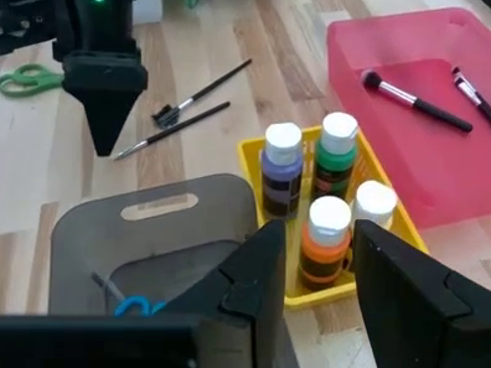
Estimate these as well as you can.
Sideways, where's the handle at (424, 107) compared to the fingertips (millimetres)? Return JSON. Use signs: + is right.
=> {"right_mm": 150}
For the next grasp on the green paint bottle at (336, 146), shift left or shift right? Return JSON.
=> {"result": "right"}
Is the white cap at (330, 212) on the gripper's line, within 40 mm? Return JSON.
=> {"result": false}
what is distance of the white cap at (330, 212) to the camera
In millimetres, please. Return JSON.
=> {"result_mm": 259}
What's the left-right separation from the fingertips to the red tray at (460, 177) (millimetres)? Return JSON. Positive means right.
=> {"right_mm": 170}
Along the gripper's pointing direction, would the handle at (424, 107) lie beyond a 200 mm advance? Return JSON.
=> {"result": true}
